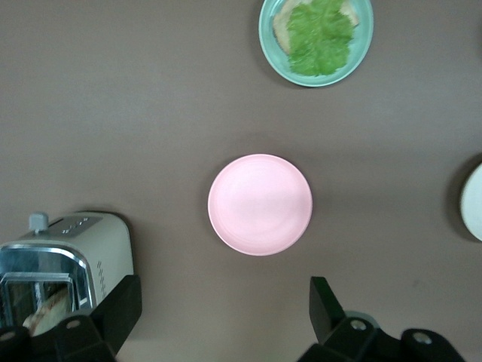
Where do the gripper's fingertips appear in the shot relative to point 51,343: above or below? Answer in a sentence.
The gripper's fingertips appear above point 51,343 in the shot.
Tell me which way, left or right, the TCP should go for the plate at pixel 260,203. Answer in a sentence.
In this image, the plate at pixel 260,203 sits on the gripper's right.
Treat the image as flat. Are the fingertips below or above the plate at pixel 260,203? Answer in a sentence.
The fingertips appear below the plate at pixel 260,203 in the image.
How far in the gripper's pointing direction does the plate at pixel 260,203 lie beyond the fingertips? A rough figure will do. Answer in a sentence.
In the pointing direction, the distance still to close between the jaws and the plate at pixel 260,203 is 42 cm.
